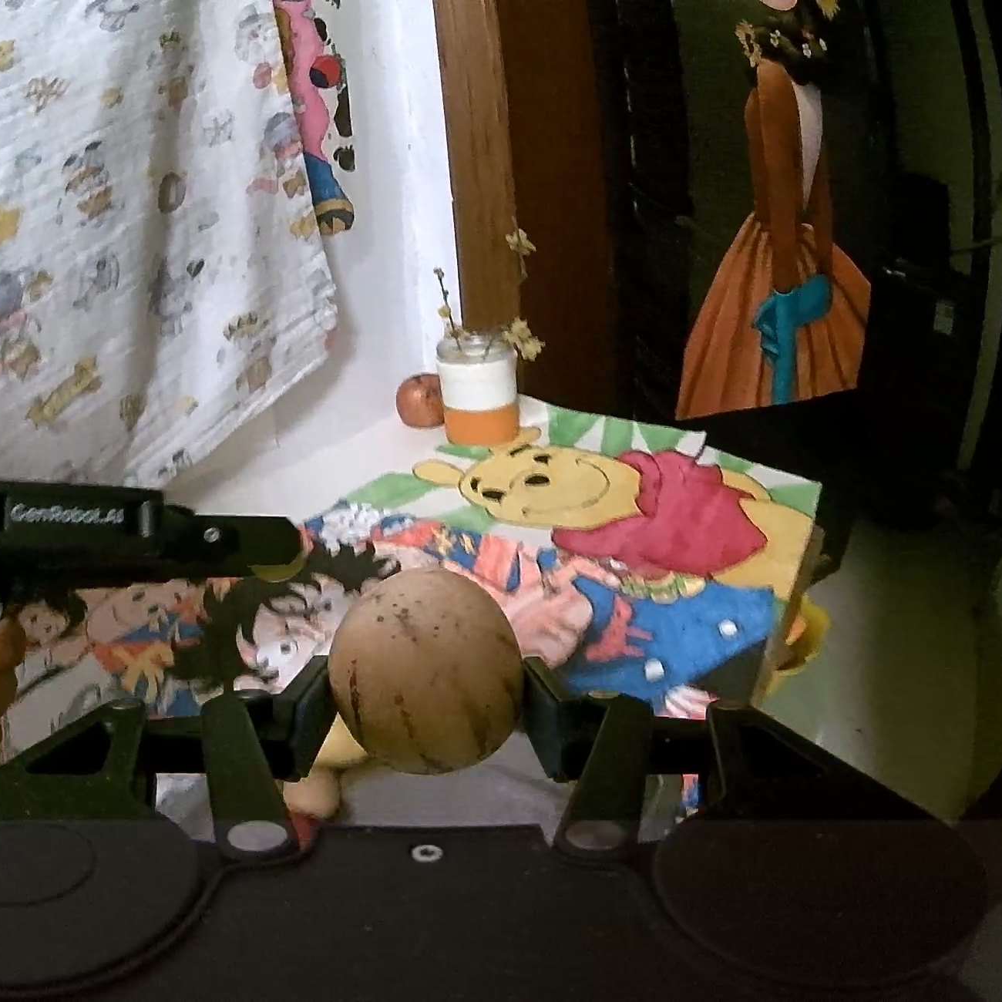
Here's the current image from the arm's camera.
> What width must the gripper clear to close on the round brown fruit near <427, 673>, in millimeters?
42 mm.
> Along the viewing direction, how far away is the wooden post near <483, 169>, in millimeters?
517 mm.
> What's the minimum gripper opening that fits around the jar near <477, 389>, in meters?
0.076 m.
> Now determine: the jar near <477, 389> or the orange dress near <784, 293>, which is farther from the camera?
The orange dress.
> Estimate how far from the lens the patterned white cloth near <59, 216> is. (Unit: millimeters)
317 mm.
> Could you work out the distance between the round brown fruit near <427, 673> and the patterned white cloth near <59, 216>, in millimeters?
431 mm.
